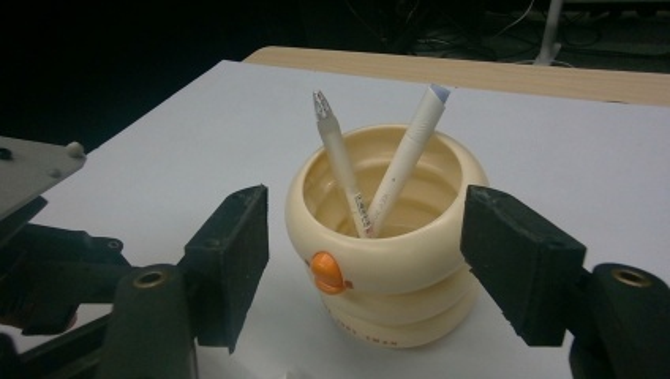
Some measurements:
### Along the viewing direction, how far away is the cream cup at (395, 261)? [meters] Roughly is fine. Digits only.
0.14

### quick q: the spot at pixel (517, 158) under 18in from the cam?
yes

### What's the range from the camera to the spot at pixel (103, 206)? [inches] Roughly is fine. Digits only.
15

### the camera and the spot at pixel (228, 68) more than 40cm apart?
yes

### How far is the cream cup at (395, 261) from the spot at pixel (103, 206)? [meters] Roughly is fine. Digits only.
0.36

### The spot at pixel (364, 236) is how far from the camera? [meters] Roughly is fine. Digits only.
0.19

